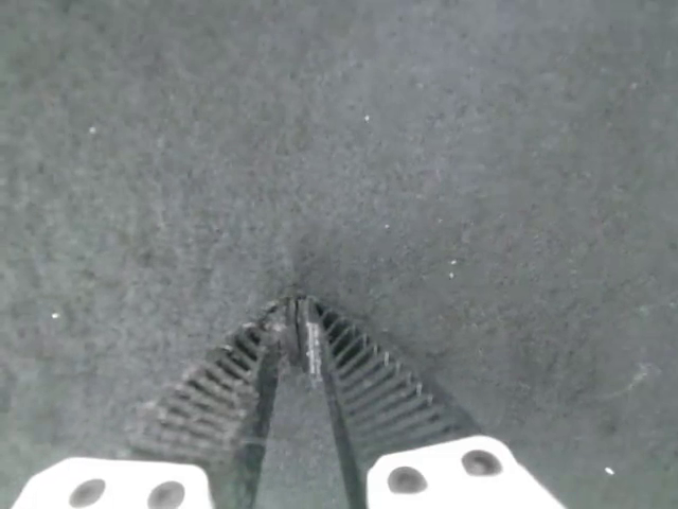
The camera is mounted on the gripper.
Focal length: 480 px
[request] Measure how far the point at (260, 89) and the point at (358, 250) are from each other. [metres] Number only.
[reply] 0.044
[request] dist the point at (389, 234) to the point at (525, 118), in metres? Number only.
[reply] 0.042
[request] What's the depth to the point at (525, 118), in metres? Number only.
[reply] 0.113
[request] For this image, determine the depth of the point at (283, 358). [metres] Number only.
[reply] 0.116
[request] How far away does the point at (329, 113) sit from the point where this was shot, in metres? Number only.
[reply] 0.109
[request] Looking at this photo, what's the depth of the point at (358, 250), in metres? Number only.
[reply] 0.118
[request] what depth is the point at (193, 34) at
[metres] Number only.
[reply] 0.103
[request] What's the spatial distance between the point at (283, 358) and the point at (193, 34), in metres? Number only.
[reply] 0.075
